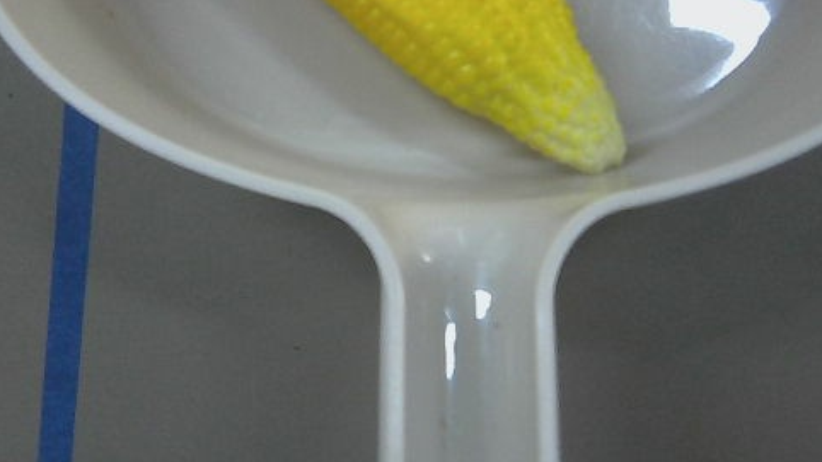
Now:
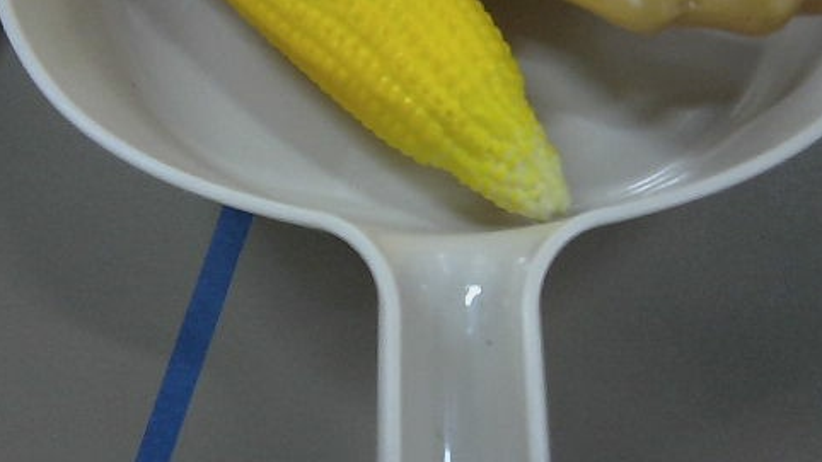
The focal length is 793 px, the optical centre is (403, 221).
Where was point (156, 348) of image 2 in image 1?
[23, 393]
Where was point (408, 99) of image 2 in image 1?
moved
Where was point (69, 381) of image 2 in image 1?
out of view
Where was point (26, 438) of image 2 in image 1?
out of view
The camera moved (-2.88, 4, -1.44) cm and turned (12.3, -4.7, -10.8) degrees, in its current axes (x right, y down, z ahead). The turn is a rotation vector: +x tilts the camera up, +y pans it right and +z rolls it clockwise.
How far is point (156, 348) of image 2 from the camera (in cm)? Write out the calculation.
Match in image 1: (23, 393)
Lens distortion: small
Corrected for the turn = (23, 393) rotated by (-12.3, 4.7, 10.8) degrees = (38, 499)
Disparity in y = 499 - 348 = 151 px
Pixels from centre = 499 - 221 = 278 px
Depth = (focal length × move down - pixels from centre × move ahead) / disparity = (793 × 4 - 278 × (-1.44)) / 151 = (3172 - (-400.32)) / 151 = 3572.32 / 151 = 23.7 cm
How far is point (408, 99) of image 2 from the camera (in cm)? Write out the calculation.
Match in image 1: it moved, so can't triangulate
Depth ≈ 19.6 cm
